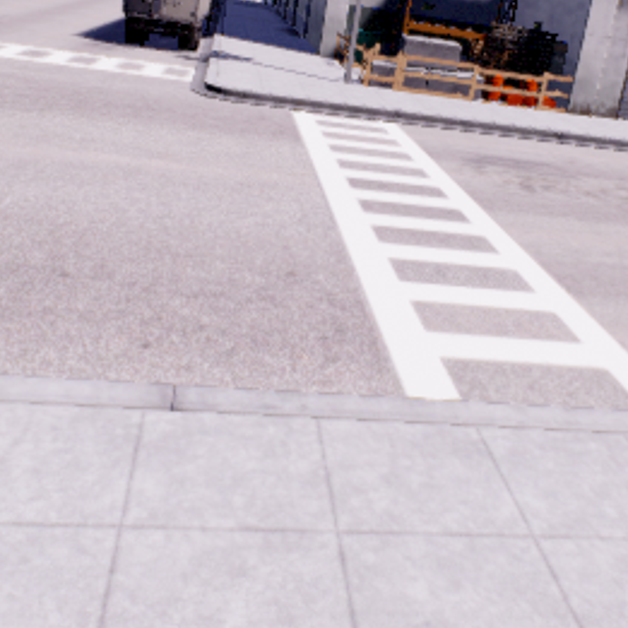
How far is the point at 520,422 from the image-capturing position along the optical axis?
6.54 m

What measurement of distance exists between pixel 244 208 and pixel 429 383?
523cm

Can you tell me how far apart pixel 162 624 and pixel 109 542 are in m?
0.66

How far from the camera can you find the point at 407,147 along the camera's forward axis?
1768cm

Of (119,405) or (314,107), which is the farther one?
(314,107)

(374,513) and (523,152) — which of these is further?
(523,152)

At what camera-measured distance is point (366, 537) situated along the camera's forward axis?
511 centimetres

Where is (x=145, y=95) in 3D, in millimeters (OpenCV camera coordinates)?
(-4274, -5616, 19156)

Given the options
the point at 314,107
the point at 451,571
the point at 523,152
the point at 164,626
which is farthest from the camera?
the point at 314,107

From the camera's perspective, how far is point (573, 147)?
68.9ft

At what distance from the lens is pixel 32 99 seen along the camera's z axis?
54.8 feet

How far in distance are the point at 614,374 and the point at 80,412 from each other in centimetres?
540

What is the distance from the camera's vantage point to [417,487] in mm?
5628

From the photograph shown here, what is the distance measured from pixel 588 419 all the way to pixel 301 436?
252 cm

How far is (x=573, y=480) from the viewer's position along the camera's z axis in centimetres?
594

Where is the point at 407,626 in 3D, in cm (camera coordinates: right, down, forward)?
(52, 163, 452)

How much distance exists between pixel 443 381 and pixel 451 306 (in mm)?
1881

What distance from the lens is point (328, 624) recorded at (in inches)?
176

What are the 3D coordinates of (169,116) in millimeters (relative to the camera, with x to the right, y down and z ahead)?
(-3257, -4514, 17113)

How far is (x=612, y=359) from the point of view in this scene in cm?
856

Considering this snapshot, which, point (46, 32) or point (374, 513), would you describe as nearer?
point (374, 513)

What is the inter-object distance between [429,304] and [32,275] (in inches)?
176

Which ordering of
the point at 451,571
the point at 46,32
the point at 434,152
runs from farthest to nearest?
the point at 46,32 > the point at 434,152 > the point at 451,571
